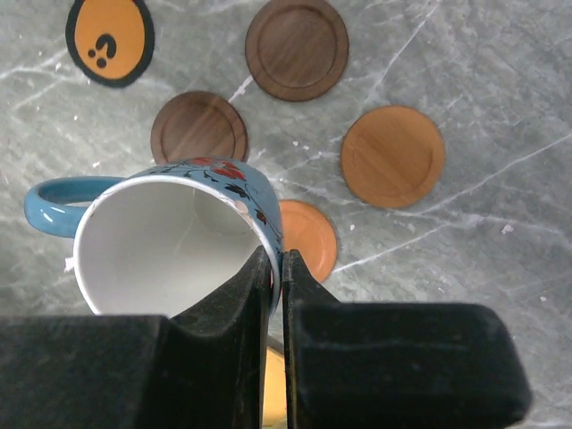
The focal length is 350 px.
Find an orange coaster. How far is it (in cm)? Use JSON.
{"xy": [110, 33], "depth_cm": 31.5}
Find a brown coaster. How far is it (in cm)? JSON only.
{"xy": [297, 37], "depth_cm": 30.2}
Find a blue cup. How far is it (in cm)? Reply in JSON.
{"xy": [164, 234], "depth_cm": 17.8}
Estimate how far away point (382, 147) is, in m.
0.310
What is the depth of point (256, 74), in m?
0.308
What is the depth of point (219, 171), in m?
0.139
